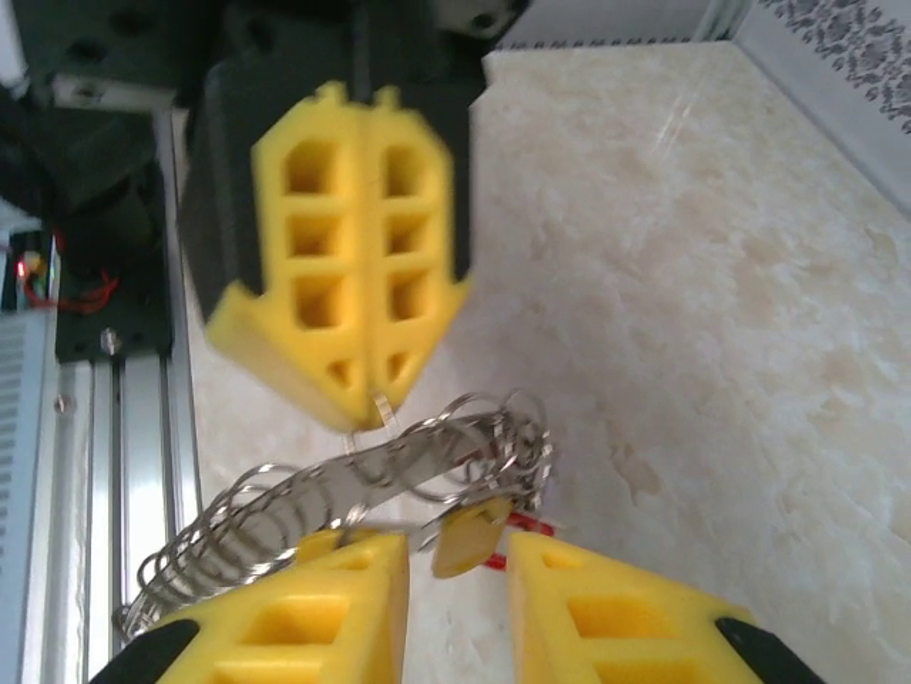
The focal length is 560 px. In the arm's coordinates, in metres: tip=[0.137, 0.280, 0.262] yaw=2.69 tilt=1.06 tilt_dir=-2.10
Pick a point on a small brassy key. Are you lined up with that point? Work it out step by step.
Small brassy key: pixel (470, 539)
Spot straight below the gripper: (395, 680)
Gap right in the picture: about 0.010 m
Gap up in the picture: about 0.017 m
Picture right, in the arm's axes = (cos(yaw), sin(yaw)) = (cos(2.69), sin(2.69)) = (-0.900, 0.436)
Picture up, in the arm's axes = (-sin(yaw), cos(yaw)) = (-0.436, -0.900)
Move = gap right * picture right + gap up * picture up = 0.010 * (-0.900, 0.436) + 0.017 * (-0.436, -0.900) = (-0.016, -0.011) m
New position = tip + move = (0.137, 0.280) + (-0.016, -0.011) = (0.121, 0.269) m
Distance to move = sqrt((-0.016)^2 + (-0.011)^2) = 0.019 m
Lined up (within 0.02 m)? 0.019 < 0.02, so yes
